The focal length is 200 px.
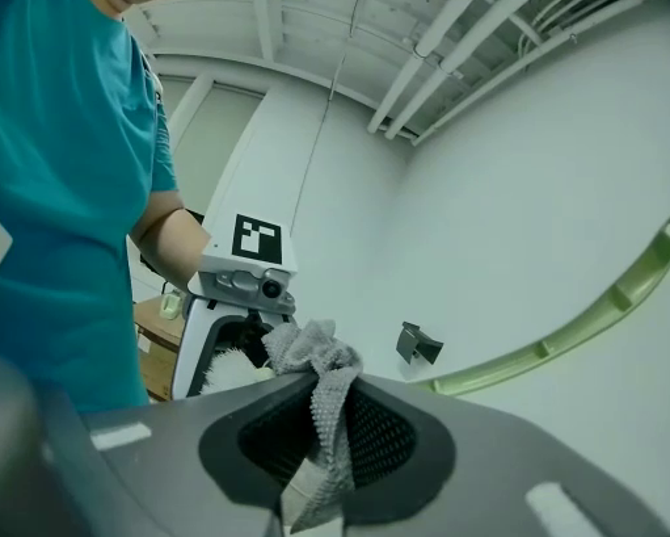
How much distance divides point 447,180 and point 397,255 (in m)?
0.58

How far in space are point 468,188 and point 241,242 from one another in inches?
42.56

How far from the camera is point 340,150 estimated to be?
169.4 cm

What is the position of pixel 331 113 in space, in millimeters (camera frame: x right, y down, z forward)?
(-42, -1491, 1647)

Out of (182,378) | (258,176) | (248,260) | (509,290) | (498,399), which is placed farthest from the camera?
(258,176)

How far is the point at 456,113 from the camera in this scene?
110.9 cm

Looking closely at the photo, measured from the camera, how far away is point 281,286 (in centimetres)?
18.4

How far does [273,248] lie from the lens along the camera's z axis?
19.6cm

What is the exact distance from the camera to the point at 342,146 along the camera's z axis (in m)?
1.69

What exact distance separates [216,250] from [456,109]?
1.64 m

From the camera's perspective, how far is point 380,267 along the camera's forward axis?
152.3 cm

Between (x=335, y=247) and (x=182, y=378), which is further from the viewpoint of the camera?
(x=335, y=247)

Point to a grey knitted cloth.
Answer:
[324,403]

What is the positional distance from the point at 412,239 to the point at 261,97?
2103 millimetres

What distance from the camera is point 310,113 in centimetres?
161.9

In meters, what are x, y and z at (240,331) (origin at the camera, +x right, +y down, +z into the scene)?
(-0.092, 0.061, 0.178)

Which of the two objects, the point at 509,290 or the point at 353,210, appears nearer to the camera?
the point at 509,290

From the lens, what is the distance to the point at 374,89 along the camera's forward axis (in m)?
1.48
